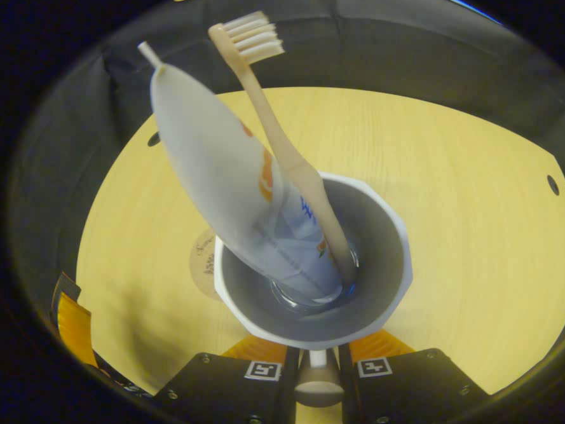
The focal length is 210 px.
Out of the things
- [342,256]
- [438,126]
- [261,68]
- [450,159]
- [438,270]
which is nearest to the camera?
[342,256]

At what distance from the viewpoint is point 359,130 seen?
0.25 m

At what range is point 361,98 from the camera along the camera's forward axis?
0.28 metres

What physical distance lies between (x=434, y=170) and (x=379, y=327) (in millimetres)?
239

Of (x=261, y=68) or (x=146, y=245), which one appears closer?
(x=146, y=245)

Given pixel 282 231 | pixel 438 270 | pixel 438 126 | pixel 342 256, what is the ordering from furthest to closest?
pixel 438 126 > pixel 438 270 > pixel 342 256 > pixel 282 231

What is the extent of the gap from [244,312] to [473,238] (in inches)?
9.74

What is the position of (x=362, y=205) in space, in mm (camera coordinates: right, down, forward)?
(35, -3, 84)

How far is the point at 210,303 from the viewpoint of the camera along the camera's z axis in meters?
0.20

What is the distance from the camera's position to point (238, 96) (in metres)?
0.36

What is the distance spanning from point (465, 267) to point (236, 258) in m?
0.23

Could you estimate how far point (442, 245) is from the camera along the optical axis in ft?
0.54

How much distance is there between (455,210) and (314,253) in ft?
0.69

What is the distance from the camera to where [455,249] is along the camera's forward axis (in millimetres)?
159

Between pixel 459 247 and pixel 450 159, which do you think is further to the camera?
pixel 450 159

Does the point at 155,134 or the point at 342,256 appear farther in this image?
the point at 155,134

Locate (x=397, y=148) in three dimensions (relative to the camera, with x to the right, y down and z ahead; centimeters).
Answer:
(14.7, -9.8, 22.6)

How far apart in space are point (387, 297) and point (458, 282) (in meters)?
0.17

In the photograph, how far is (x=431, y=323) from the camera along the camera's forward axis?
0.443 ft

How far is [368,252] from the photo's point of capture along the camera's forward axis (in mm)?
98

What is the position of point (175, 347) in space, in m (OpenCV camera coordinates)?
(-0.148, 0.189, 0.177)

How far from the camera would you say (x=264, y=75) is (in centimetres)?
37.3

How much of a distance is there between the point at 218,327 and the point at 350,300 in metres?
0.17
